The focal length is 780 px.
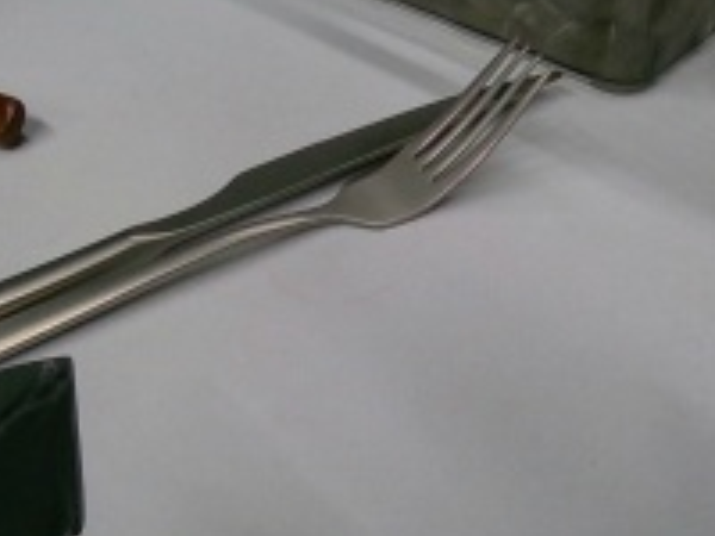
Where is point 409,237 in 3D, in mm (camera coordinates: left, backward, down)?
(-13, -196, -7)

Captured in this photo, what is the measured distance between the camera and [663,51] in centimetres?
22.1

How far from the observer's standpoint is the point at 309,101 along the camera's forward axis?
0.24 m

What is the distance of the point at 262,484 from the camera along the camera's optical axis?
0.506 ft

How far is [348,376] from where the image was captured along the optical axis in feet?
0.55

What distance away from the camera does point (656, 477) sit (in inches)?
5.56

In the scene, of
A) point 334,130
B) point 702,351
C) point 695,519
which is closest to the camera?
point 695,519

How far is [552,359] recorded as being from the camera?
0.16 metres

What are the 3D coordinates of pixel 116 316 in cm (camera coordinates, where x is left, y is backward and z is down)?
(6.0, -19.3, 1.2)

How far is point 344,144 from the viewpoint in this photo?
0.22 meters

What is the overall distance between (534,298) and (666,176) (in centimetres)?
5.1

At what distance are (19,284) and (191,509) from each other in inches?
3.17

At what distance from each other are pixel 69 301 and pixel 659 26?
0.17m

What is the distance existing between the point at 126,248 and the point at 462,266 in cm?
8.5

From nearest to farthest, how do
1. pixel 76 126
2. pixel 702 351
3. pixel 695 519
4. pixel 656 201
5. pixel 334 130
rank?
pixel 695 519 < pixel 702 351 < pixel 656 201 < pixel 334 130 < pixel 76 126

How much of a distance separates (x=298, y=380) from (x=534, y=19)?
13.2cm

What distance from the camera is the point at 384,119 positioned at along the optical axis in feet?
0.74

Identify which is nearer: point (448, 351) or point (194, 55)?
point (448, 351)

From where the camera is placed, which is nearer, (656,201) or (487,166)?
(656,201)

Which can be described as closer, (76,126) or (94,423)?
(94,423)

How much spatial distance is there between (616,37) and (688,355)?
0.10m

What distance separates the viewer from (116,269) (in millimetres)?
198

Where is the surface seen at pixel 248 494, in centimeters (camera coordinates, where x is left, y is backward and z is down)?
(2.2, -15.3, 4.6)
